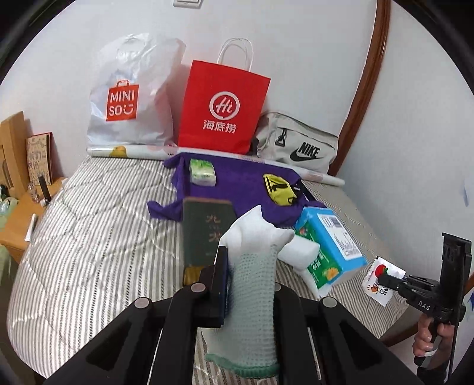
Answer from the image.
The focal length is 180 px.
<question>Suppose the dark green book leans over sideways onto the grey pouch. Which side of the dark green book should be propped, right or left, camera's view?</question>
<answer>right</answer>
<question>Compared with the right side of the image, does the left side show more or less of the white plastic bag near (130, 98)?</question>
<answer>more</answer>
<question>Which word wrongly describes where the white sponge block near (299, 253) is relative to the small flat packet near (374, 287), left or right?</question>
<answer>right</answer>
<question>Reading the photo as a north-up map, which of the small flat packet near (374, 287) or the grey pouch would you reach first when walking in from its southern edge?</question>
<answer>the small flat packet</answer>
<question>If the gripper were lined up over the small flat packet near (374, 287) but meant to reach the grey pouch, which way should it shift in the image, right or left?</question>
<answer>left</answer>
